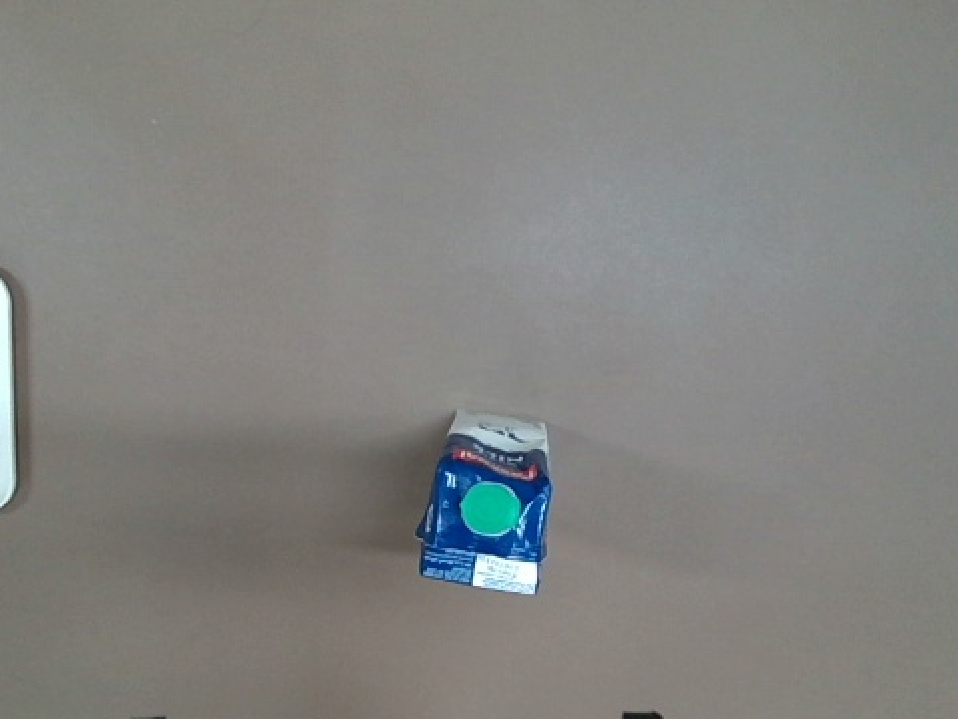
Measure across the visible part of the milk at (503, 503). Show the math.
Real span ≈ 7.0 cm
Edge pixels: (433, 494), (547, 510)
Span in pixels = sqrt((547 - 433)^2 + (510 - 494)^2) = 115 px
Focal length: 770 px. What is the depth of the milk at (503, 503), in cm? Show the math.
Depth = focal length * real span / span in pixels = 770 * 7.0 / 115 = 46.9 cm
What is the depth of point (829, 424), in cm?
63.6
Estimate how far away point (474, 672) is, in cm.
69.0
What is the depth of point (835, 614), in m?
0.662
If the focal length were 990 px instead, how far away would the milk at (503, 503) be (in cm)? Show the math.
Depth = focal length * real span / span in pixels = 990 * 7.0 / 115 = 60.3 cm
